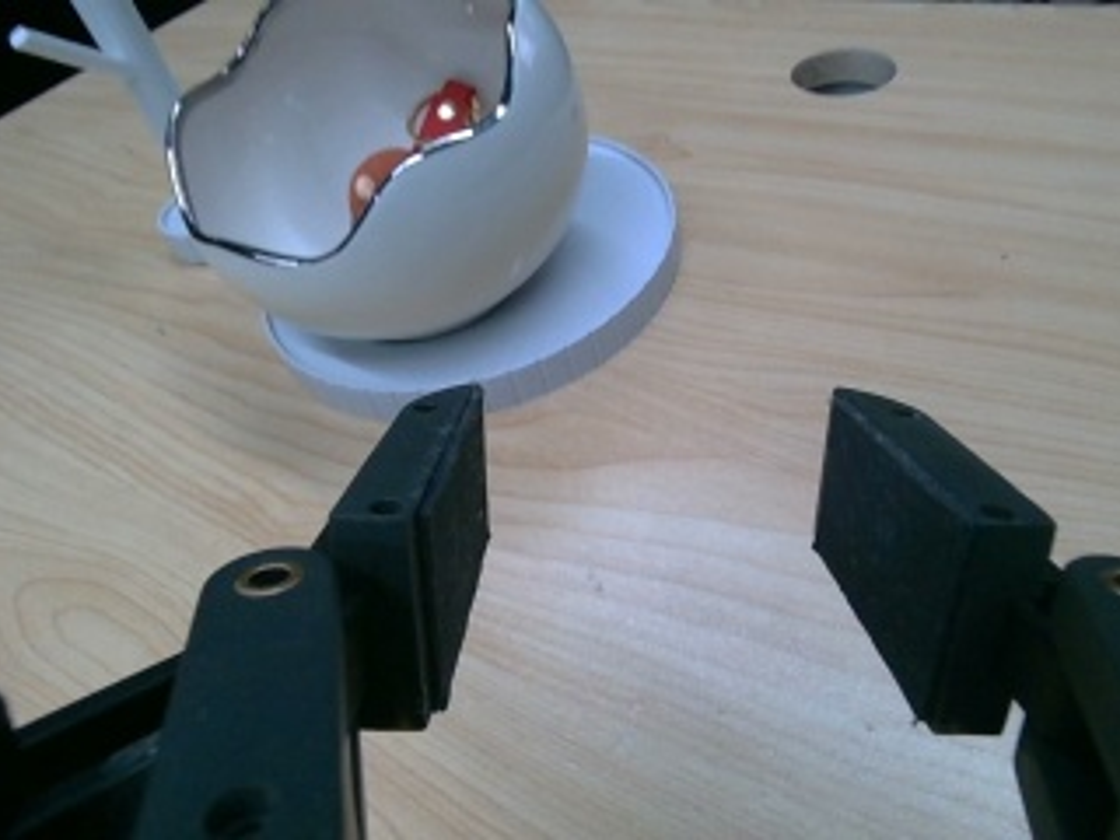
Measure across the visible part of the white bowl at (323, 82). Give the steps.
True span ≈ 13.2 cm
Edges: (173, 169), (579, 169)
Span in the image = 579 − 173 = 406 px
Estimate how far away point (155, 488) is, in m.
0.262
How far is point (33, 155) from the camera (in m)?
0.477
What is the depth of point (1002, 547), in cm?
7.2
